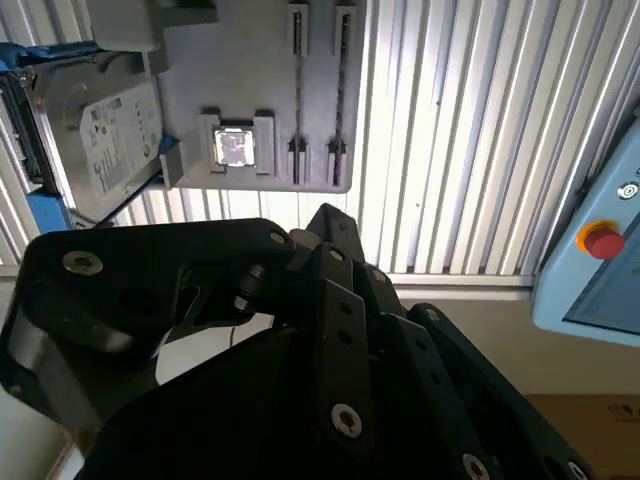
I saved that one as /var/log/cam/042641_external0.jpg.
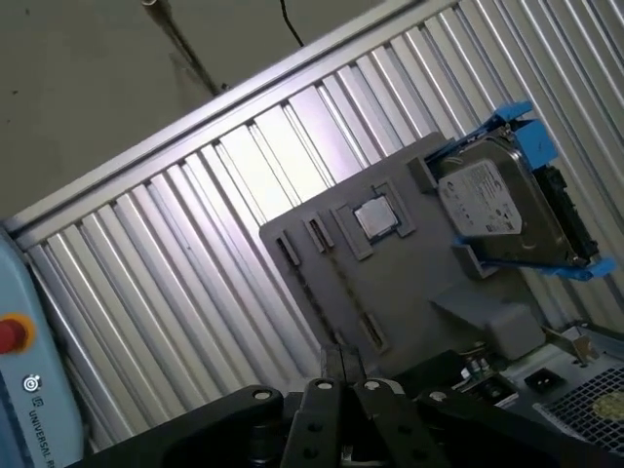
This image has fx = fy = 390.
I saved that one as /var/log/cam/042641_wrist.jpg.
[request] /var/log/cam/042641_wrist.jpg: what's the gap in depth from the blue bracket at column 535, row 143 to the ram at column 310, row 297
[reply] ~14.9 cm.
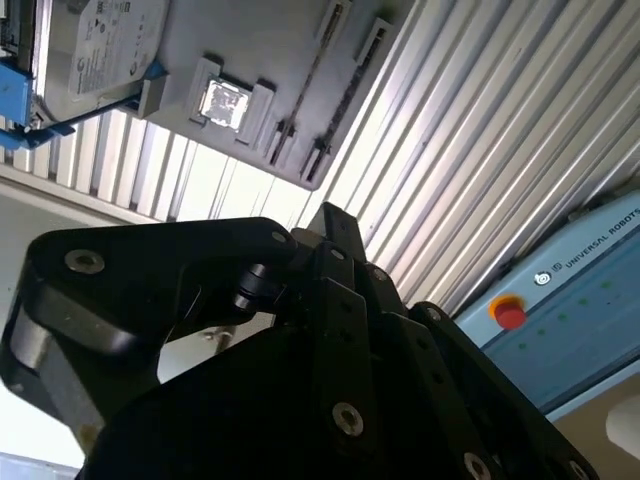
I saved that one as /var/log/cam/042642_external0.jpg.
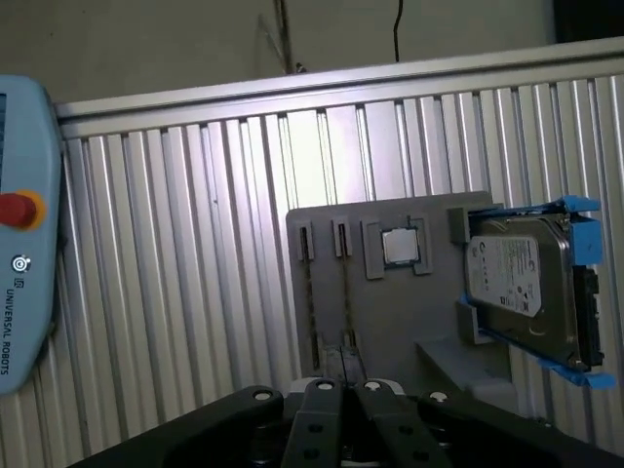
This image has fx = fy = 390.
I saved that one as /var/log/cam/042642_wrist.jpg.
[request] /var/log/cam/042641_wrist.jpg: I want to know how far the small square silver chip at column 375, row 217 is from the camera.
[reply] ~36.7 cm.
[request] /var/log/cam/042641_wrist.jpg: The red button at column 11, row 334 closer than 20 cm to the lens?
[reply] Nope.
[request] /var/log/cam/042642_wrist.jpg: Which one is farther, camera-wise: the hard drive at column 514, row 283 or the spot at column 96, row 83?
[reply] The spot at column 96, row 83.
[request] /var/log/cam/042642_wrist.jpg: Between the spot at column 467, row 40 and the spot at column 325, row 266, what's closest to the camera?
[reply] The spot at column 325, row 266.
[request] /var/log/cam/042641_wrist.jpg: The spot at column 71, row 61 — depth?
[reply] ~111.8 cm.
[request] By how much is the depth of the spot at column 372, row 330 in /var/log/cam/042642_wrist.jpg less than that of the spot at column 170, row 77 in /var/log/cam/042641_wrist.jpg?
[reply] 75.3 cm.
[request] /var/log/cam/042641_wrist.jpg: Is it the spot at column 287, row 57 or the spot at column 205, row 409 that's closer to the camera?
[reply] The spot at column 205, row 409.
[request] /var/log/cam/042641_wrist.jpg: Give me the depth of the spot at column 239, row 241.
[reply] ~38.5 cm.
